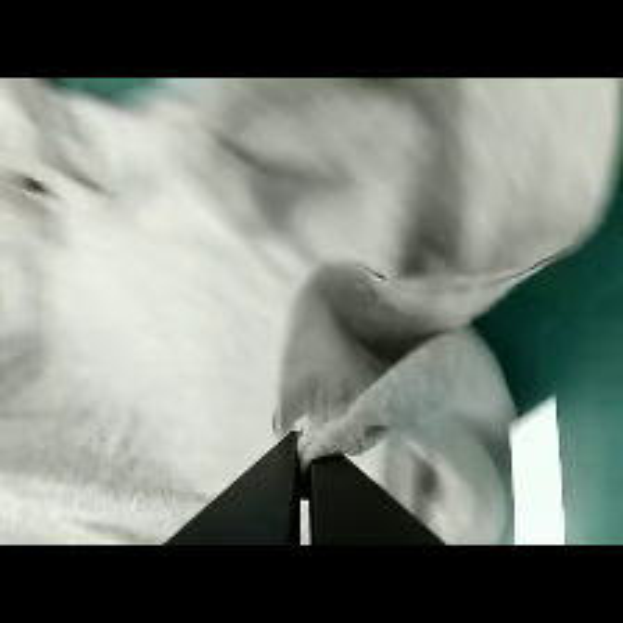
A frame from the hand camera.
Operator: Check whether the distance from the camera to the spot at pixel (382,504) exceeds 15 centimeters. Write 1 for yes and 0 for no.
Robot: 0
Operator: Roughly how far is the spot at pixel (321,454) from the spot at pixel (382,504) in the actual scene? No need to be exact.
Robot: roughly 3 centimeters
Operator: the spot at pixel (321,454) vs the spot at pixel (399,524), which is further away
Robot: the spot at pixel (321,454)
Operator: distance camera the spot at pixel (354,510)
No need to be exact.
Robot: roughly 12 centimeters
